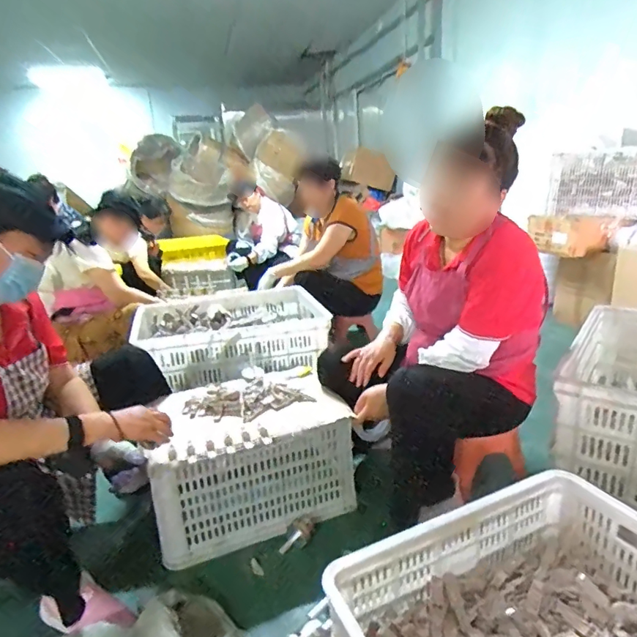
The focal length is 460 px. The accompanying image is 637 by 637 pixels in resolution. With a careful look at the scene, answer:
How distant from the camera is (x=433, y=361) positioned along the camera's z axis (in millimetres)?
1146

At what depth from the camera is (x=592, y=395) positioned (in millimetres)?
1048

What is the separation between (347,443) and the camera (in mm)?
1202

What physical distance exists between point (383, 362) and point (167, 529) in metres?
0.69

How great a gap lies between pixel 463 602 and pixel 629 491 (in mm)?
536

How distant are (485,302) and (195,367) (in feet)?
3.23

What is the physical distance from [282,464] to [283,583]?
1.017 feet

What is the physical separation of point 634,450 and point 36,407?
137.9 centimetres

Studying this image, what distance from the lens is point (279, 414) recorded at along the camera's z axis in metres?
1.24

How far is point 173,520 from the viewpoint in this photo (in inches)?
43.02

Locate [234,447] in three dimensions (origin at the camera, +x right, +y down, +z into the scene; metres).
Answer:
(-0.203, 0.313, 1.110)

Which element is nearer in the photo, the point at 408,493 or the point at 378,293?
the point at 408,493

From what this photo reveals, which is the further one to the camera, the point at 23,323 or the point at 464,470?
the point at 464,470

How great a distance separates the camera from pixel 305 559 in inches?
47.01

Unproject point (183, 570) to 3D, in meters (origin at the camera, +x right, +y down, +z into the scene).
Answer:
(-0.330, 0.616, 1.120)

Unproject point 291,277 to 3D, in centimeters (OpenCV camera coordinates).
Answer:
(-14.0, -20.7, 234.1)

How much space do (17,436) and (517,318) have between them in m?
1.12

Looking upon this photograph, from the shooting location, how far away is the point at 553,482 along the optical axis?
885 mm

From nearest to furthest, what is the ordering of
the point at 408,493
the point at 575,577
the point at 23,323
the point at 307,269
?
the point at 575,577, the point at 23,323, the point at 408,493, the point at 307,269

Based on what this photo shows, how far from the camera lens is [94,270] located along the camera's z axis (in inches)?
80.20

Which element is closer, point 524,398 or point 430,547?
point 430,547

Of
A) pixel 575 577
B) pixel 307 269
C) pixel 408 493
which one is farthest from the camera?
pixel 307 269

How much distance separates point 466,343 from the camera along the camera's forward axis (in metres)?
1.15
